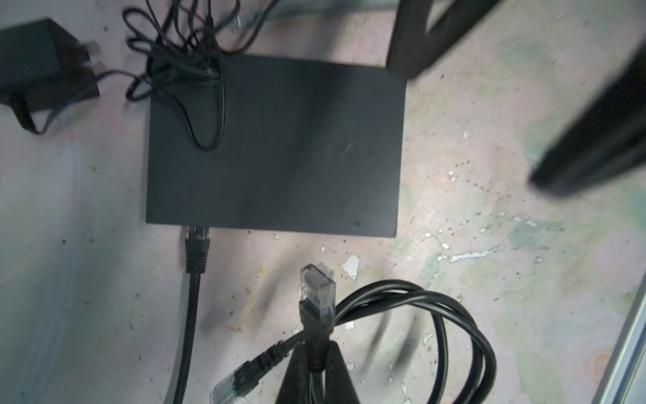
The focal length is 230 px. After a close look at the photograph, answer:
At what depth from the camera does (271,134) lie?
5.63 inches

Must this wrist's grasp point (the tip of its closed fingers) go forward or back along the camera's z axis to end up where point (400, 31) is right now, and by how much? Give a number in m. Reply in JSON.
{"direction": "back", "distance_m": 0.026}

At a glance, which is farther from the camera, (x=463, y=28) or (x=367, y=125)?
(x=367, y=125)

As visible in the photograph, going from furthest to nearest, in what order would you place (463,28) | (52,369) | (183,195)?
(52,369)
(183,195)
(463,28)

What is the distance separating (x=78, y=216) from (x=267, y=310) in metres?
0.15

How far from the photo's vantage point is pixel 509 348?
0.595 feet

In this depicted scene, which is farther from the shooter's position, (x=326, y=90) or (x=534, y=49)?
(x=534, y=49)

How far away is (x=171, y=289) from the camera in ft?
0.54

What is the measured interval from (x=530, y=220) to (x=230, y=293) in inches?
9.41

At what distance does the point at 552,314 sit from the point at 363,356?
158mm

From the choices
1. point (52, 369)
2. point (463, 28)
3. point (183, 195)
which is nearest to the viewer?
point (463, 28)

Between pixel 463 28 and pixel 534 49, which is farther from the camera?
pixel 534 49

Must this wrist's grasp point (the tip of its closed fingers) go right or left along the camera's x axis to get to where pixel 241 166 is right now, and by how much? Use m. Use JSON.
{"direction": "left", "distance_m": 0.046}

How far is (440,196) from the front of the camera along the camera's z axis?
175mm

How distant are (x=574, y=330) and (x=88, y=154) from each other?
39.4cm

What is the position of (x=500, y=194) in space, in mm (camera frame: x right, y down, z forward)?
(146, -19, 177)

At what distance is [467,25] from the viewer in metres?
0.06

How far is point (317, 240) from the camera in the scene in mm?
170

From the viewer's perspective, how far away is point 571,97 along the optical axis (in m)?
0.18

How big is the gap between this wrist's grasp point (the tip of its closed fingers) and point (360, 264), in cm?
8.8

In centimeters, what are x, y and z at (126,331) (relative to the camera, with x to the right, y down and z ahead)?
(-13.8, 7.5, 16.5)

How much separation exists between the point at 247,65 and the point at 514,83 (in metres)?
0.20

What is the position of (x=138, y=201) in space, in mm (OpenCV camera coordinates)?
(-127, -13, 163)

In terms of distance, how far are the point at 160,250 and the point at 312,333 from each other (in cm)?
14.2

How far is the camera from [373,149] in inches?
5.80

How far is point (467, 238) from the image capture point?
0.18 meters

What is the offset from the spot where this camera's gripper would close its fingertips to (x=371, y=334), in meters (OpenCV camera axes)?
(0.045, 0.031, 0.081)
